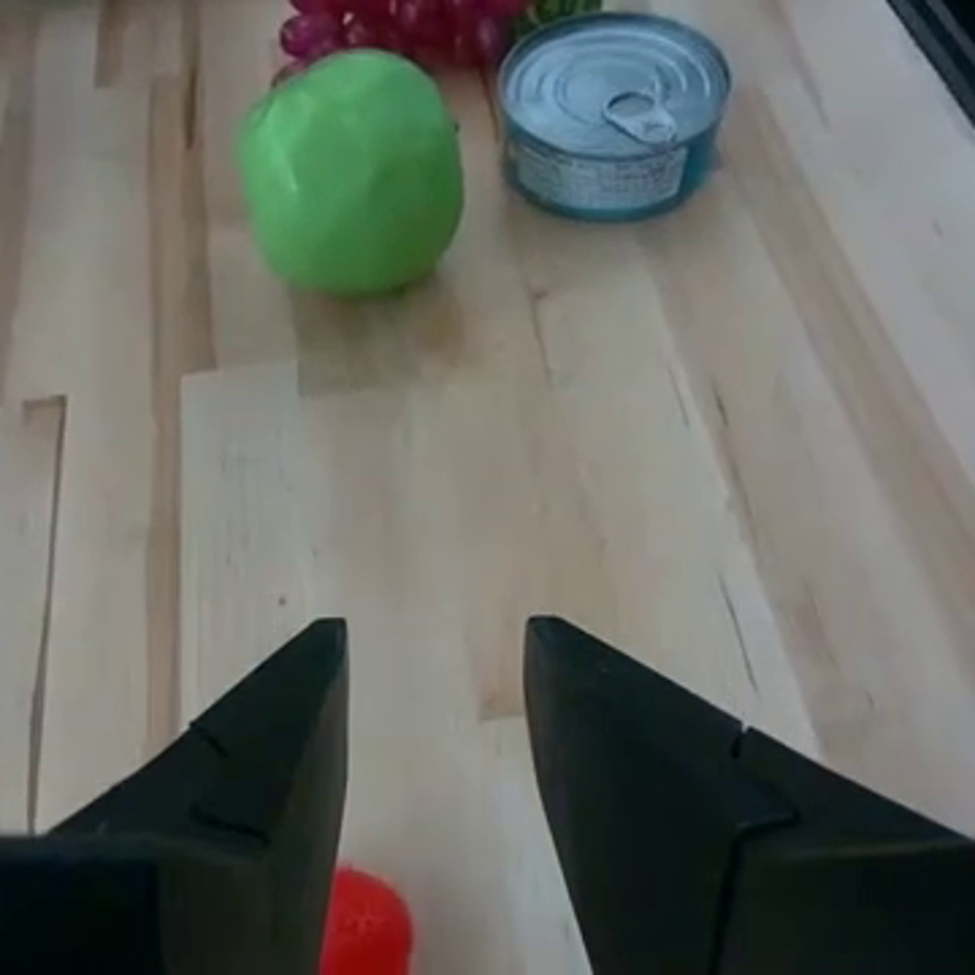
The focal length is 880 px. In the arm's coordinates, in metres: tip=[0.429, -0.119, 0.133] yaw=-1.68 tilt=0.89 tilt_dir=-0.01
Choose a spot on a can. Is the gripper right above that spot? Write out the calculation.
Can: at (613, 82)
Going straight down, the gripper lands at: (462, 842)
Error right in the image ≈ 0.073 m
Error up in the image ≈ 0.266 m
Image right, in the arm's axes = (cos(yaw), sin(yaw)) = (cos(-1.68), sin(-1.68)) = (-0.109, -0.994)
Image up, in the arm's axes = (-sin(yaw), cos(yaw)) = (0.994, -0.109)
Move = error right * image right + error up * image up = 0.073 * (-0.109, -0.994) + 0.266 * (0.994, -0.109) = (0.256, -0.102) m
Goal = tip + move = (0.429, -0.119) + (0.256, -0.102) = (0.685, -0.221) m
Length of the move = sqrt(0.256^2 + (-0.102)^2) = 0.276 m
Lined up (within 0.02 m)? 0.276 >= 0.02, so no
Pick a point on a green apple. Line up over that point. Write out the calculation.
Green apple: at (348, 147)
Going straight down, the gripper lands at: (462, 842)
Error right in the image ≈ -0.023 m
Error up in the image ≈ 0.196 m
Image right, in the arm's axes = (cos(yaw), sin(yaw)) = (cos(-1.68), sin(-1.68)) = (-0.109, -0.994)
Image up, in the arm's axes = (-sin(yaw), cos(yaw)) = (0.994, -0.109)
Move = error right * image right + error up * image up = -0.023 * (-0.109, -0.994) + 0.196 * (0.994, -0.109) = (0.197, 0.001) m
Goal = tip + move = (0.429, -0.119) + (0.197, 0.001) = (0.626, -0.118) m
Length of the move = sqrt(0.197^2 + 0.001^2) = 0.197 m
Lined up before the move (within 0.02 m)? 0.197 >= 0.02, so no
